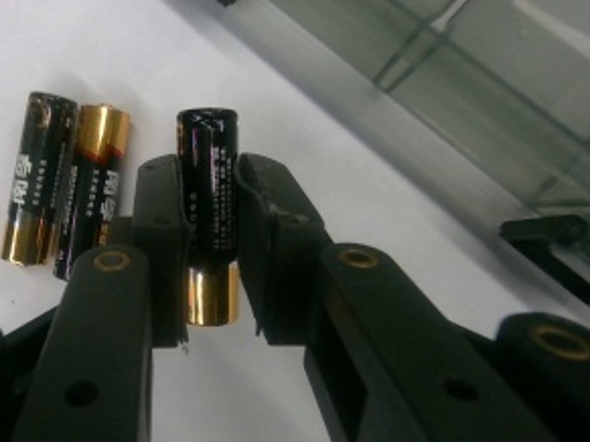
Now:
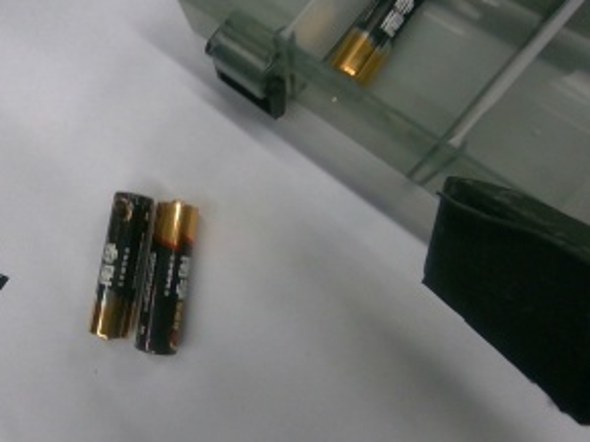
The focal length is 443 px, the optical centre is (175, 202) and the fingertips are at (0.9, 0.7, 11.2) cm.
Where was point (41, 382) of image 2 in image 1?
out of view
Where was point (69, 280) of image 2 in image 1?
out of view
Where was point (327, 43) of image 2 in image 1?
out of view
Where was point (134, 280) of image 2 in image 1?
[53, 198]
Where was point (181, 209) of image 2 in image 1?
[108, 115]
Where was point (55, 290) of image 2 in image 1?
out of view
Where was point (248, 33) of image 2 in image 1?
out of view
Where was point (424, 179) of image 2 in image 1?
[392, 84]
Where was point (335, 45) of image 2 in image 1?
out of view
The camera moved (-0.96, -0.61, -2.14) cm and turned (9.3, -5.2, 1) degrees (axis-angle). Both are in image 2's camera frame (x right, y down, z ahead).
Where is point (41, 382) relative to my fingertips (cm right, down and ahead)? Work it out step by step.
Same point in image 1: out of view, so can't triangulate
Depth by eye: about 16.2 cm
Right of the camera = (x - centre x) * depth / focal length = (41 - 175) * 16.2 / 443 = -4.9 cm
Down from the camera = (y - centre y) * depth / focal length = (382 - 202) * 16.2 / 443 = 6.6 cm
From the fingertips = (right, down, depth) - fingertips = (-4.9, 6.6, 16.2) - (0.9, 0.7, 11.2) = (-5.8, 5.9, 5.0) cm
Is that point where the fingertips would close? no
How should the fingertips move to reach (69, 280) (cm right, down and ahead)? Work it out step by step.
Same point in image 1: out of view, so can't triangulate
Depth by eye: about 16.5 cm
Right of the camera = (x - centre x) * depth / focal length = (69 - 175) * 16.5 / 443 = -3.9 cm
Down from the camera = (y - centre y) * depth / focal length = (280 - 202) * 16.5 / 443 = 2.9 cm
From the fingertips = (right, down, depth) - fingertips = (-3.9, 2.9, 16.5) - (0.9, 0.7, 11.2) = (-4.8, 2.2, 5.3) cm
Is that point where the fingertips would close? no
